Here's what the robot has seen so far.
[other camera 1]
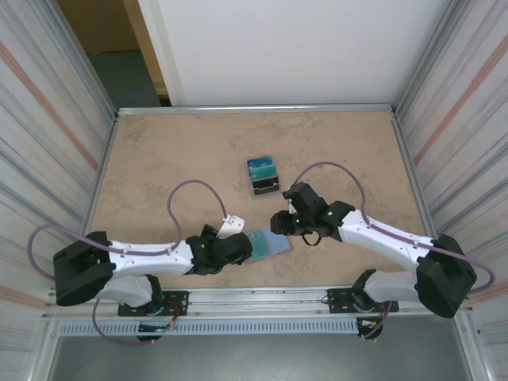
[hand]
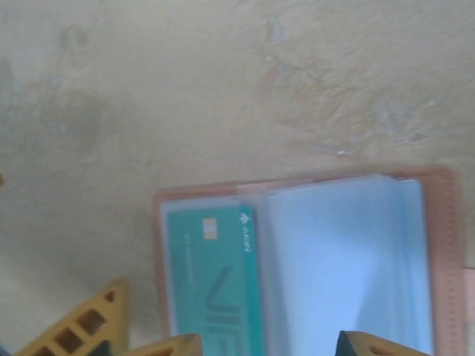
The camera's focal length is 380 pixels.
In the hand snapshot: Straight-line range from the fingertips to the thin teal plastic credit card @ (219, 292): 4.1 inches.
